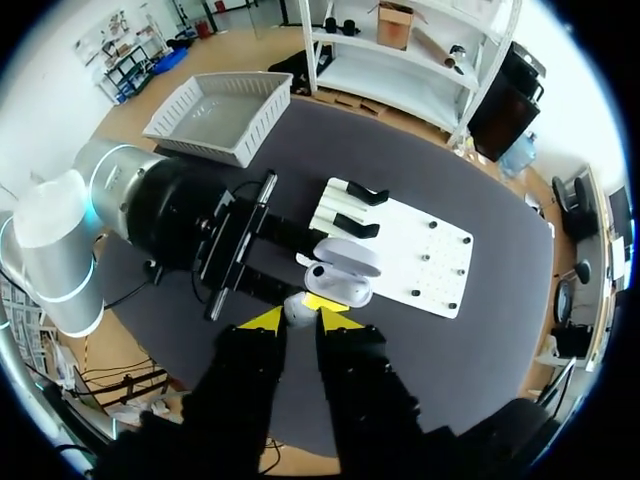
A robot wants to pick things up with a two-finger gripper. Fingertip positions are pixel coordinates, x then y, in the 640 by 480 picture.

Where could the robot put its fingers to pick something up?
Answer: [[349, 242], [358, 218]]

